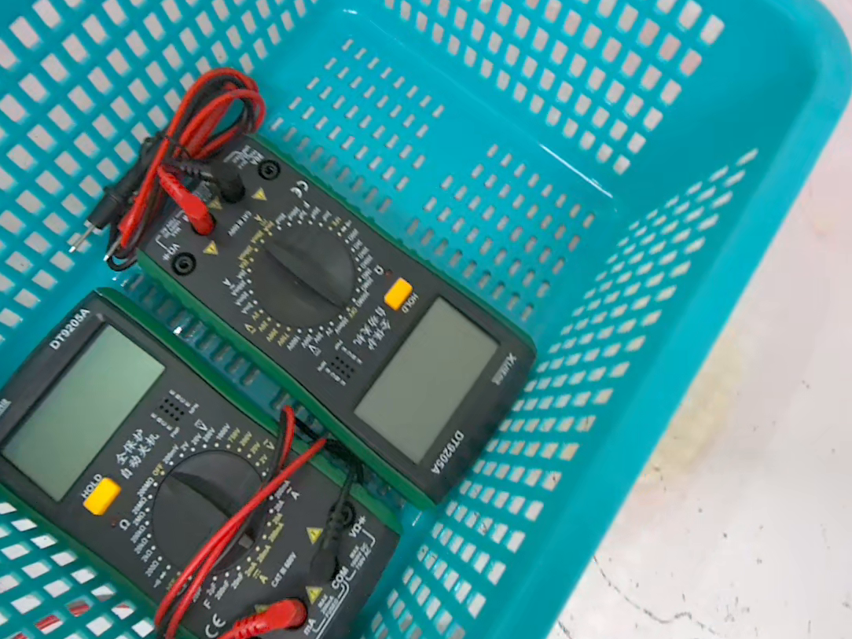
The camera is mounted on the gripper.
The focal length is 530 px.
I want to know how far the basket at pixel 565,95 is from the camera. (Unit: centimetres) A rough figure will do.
26

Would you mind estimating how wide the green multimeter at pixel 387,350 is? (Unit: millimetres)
78

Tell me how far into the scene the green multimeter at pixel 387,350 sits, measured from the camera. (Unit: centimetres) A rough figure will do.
23

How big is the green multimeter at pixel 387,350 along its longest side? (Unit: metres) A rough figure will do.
0.16

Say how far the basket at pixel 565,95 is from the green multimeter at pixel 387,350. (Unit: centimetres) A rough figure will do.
15

